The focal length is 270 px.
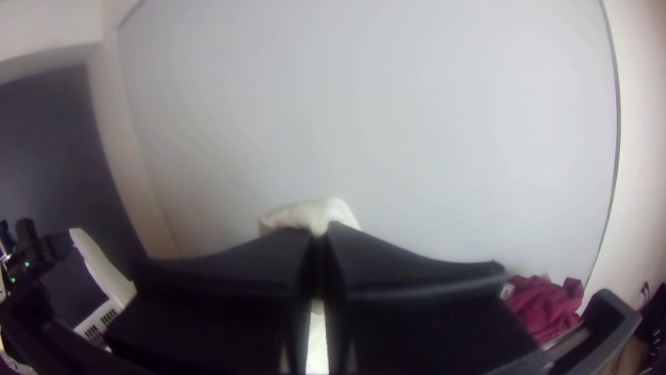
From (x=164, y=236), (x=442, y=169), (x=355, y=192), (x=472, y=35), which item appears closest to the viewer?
(x=472, y=35)

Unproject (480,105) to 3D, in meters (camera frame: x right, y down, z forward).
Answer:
(0.348, -0.180, 0.529)

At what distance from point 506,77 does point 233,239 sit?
1.050 metres

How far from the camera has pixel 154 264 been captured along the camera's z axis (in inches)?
1.48

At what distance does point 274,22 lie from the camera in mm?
587

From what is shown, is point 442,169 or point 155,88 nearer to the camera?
point 442,169

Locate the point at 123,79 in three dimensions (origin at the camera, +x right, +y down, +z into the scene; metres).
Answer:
(-1.005, -0.482, 0.888)

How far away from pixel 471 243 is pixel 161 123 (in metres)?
1.183

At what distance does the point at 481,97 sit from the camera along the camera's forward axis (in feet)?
1.703

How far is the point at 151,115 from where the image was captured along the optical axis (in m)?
0.890

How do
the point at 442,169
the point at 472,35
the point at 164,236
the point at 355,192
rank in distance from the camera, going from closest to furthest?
1. the point at 472,35
2. the point at 442,169
3. the point at 355,192
4. the point at 164,236

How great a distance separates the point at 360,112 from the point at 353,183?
0.634 feet

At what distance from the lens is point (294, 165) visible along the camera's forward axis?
752 millimetres

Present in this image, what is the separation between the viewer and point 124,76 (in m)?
0.875

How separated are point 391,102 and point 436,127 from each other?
125mm

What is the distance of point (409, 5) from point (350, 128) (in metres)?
0.341

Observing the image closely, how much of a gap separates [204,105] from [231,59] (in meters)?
0.195

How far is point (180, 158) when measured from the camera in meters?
0.919

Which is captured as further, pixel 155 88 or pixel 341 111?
pixel 155 88

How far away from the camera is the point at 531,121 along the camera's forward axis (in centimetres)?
49.7

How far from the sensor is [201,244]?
3.616 feet

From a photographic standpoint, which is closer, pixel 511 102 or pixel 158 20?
pixel 511 102

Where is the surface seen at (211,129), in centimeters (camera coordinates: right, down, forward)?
(-40.4, -18.5, 80.1)
